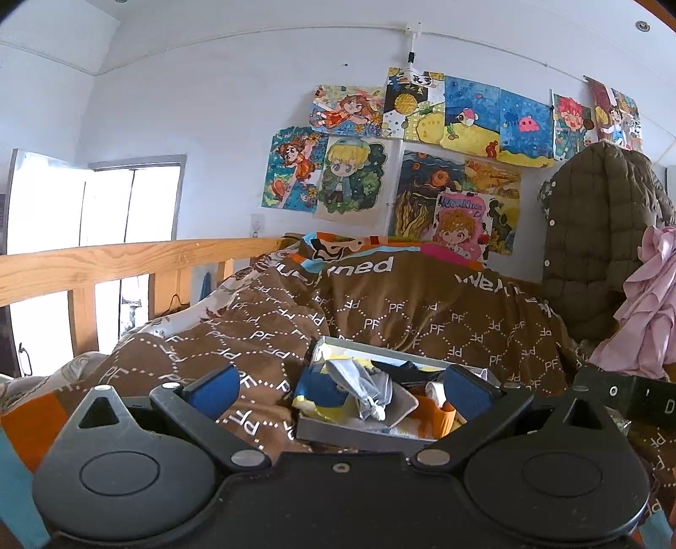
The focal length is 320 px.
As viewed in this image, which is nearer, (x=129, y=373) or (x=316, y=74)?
(x=129, y=373)

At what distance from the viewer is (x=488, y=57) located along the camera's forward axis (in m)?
1.035

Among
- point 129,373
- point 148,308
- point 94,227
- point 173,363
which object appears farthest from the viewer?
point 94,227

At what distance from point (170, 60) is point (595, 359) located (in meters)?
2.365

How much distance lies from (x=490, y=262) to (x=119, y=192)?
2.035m

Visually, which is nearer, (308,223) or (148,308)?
(148,308)

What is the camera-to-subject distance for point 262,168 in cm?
129.0

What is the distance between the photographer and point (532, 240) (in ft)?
3.722

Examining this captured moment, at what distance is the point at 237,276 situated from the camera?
785 mm

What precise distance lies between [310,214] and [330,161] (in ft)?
0.795

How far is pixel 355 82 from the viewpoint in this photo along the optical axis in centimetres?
116.1

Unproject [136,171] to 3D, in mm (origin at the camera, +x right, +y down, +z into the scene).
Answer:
(-1192, -696, 1448)

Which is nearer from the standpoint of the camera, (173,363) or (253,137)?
(173,363)

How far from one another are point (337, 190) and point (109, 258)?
1.004 metres

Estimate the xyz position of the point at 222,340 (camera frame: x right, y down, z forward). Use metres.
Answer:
(-0.171, 0.070, 0.428)

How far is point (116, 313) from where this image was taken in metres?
1.632

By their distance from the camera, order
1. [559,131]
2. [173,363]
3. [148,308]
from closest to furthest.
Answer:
[173,363], [148,308], [559,131]

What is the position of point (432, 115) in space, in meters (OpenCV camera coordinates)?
(0.374, -0.730, 1.128)

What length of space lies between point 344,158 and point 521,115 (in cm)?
82.4

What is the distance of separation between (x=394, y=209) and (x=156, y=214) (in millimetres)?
1227

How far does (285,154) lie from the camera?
1.263m

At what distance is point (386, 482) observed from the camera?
53mm

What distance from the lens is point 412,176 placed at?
1.188m
